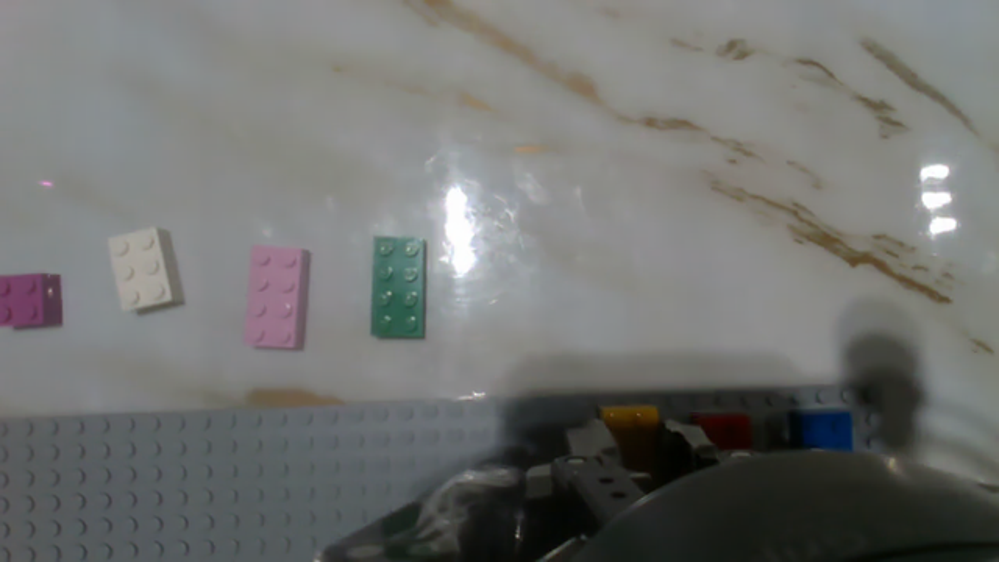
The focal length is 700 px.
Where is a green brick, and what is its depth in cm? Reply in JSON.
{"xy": [397, 288], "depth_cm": 22.5}
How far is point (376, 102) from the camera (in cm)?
23.6
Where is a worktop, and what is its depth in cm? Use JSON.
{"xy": [626, 156], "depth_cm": 23.7}
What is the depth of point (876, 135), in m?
0.240
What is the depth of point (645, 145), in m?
0.237
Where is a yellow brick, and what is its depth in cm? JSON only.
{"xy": [628, 417], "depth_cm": 20.0}
